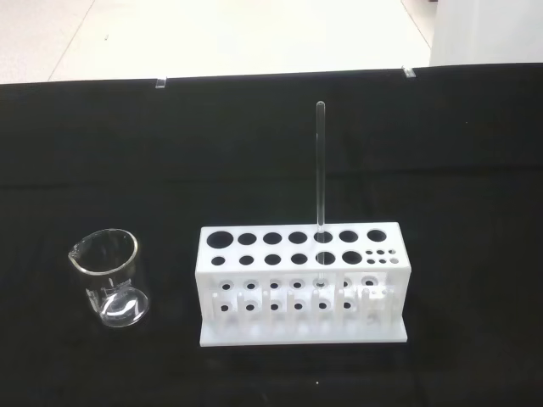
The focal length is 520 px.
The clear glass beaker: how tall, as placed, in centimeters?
9.7 centimeters
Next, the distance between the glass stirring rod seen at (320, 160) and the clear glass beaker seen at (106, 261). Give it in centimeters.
26.9 centimeters
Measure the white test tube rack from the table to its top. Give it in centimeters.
9.1 centimeters
